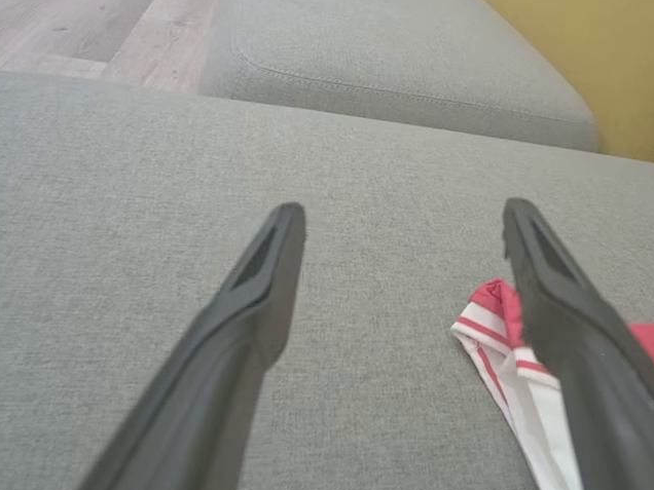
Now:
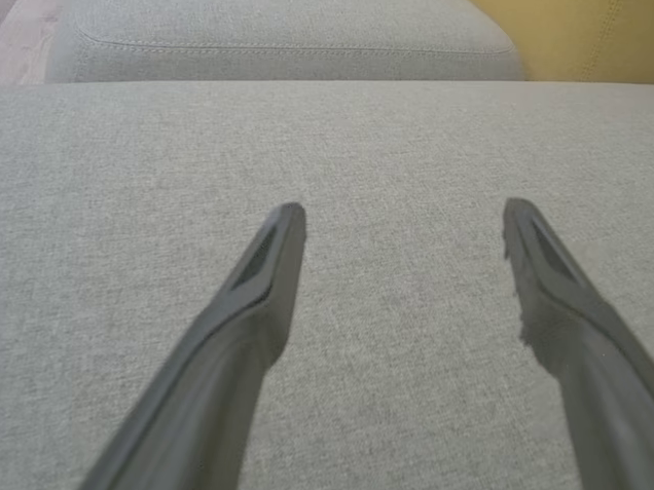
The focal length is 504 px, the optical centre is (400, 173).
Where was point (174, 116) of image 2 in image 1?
[331, 144]
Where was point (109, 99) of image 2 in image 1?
[282, 121]
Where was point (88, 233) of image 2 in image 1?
hidden
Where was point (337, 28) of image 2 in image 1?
[444, 82]
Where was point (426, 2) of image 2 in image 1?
[520, 68]
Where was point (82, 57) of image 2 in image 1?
[240, 76]
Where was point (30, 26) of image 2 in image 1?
[161, 26]
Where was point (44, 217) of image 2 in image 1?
[257, 205]
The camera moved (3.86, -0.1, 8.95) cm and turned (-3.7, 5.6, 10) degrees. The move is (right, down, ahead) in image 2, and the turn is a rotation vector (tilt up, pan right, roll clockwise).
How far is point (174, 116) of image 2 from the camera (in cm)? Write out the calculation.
Same point in image 1: (331, 144)
Lens distortion: small
Corrected for the turn = (331, 144) rotated by (3.7, -5.6, -10) degrees = (273, 128)
Parallax in x = 273 - 174 = 99 px
Pixels from centre = 273 - 400 = -127 px
Depth = (focal length × move right - pixels from centre × move ahead) / parallax = (504 × 3.86 - (-127) × 8.95) / 99 = (1945.44 - (-1136.65)) / 99 = 3082.09 / 99 = 31.1 cm
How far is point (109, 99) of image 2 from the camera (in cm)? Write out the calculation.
Same point in image 1: (282, 121)
Lens distortion: small
Corrected for the turn = (282, 121) rotated by (3.7, -5.6, -10) degrees = (217, 113)
Parallax in x = 217 - 109 = 108 px
Pixels from centre = 217 - 400 = -183 px
Depth = (focal length × move right - pixels from centre × move ahead) / parallax = (504 × 3.86 - (-183) × 8.95) / 108 = (1945.44 - (-1637.85)) / 108 = 3583.29 / 108 = 33.2 cm
